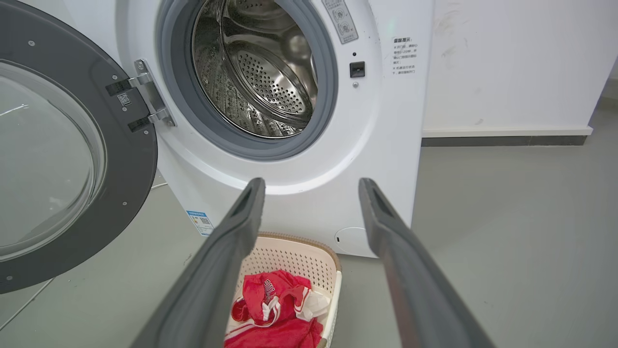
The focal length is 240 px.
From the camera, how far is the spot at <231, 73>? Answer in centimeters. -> The camera is 77.8 centimeters from the spot at <231, 73>.
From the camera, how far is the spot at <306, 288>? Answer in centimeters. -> The camera is 52.7 centimeters from the spot at <306, 288>.
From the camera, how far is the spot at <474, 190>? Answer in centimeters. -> The camera is 76.5 centimeters from the spot at <474, 190>.
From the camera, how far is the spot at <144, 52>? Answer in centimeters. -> The camera is 44.3 centimeters from the spot at <144, 52>.
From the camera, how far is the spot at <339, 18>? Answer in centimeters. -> The camera is 32.5 centimeters from the spot at <339, 18>.
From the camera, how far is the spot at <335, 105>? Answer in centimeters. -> The camera is 40.7 centimeters from the spot at <335, 105>.
